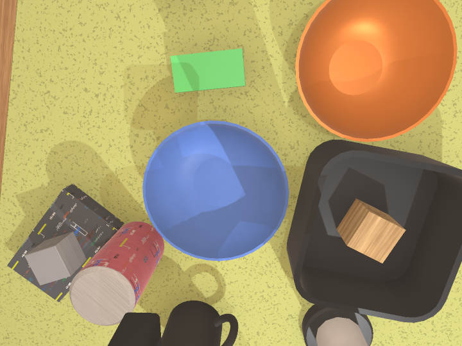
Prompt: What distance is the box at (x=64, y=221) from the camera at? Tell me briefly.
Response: Looks like 16.2 inches.

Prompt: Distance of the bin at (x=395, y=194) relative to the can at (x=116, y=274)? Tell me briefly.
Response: 12.9 inches or so.

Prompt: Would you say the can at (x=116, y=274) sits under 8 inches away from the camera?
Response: no

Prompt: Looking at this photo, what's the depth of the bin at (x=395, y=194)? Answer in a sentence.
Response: It's about 15.8 inches away.

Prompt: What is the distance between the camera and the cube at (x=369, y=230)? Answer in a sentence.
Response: That's 14.4 inches.

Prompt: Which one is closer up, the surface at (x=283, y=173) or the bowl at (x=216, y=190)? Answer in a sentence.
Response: The surface at (x=283, y=173) is closer.

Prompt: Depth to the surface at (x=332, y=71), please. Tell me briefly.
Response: Close to 14.6 inches.

